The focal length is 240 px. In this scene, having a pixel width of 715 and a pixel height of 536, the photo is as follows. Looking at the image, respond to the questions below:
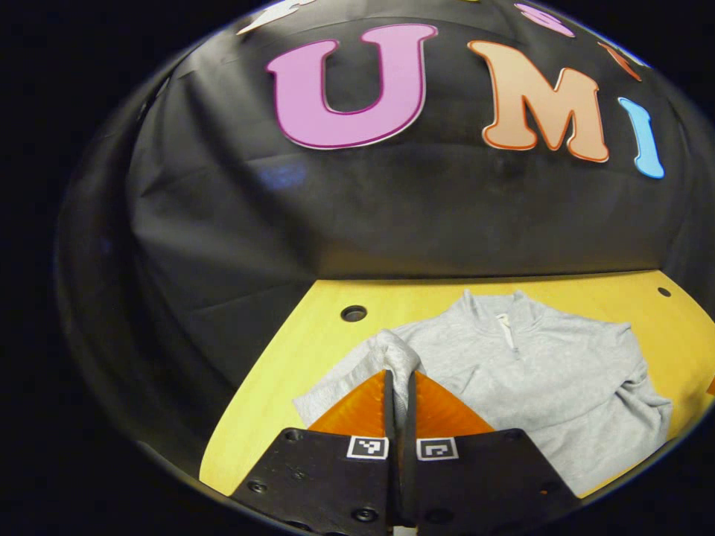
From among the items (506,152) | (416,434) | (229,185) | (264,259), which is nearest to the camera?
(416,434)

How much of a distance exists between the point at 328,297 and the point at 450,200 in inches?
13.13

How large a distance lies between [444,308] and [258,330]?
0.484m

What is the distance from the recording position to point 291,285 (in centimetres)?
57.0

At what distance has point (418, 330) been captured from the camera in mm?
360

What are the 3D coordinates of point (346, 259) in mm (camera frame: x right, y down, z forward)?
(-24, -21, 522)

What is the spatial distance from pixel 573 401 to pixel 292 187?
1.946ft

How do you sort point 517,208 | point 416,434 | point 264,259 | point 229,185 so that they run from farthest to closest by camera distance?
point 264,259 → point 229,185 → point 517,208 → point 416,434

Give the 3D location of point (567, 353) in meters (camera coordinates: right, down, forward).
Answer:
(0.296, 0.145, 0.223)

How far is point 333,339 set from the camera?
38.2cm

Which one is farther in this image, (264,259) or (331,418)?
(264,259)

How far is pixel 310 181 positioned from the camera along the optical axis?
42.5 centimetres

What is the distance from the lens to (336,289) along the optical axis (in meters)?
0.530

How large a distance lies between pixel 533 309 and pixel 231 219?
640 mm

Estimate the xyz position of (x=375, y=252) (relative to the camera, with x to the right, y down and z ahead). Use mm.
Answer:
(38, -36, 498)

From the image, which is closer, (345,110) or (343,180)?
(345,110)

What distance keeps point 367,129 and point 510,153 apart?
0.256 metres

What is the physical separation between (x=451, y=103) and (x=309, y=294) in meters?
0.519

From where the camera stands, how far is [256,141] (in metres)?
0.382

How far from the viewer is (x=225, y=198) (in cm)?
44.3

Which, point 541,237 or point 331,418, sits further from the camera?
point 541,237

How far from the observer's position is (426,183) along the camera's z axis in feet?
1.281

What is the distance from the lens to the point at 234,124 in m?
0.356
